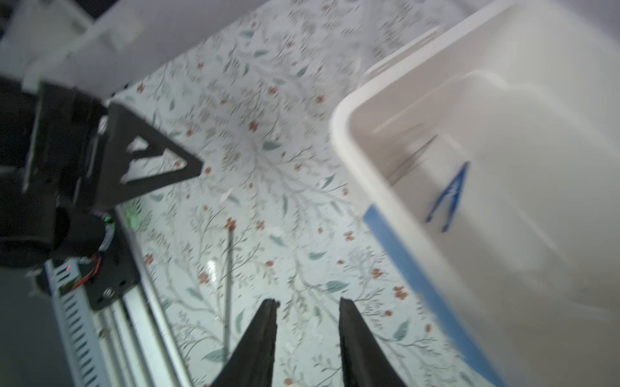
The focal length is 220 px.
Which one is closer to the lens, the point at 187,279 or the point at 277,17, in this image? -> point at 187,279
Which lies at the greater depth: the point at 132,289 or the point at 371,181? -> point at 132,289
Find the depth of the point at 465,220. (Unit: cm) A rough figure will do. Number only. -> 31
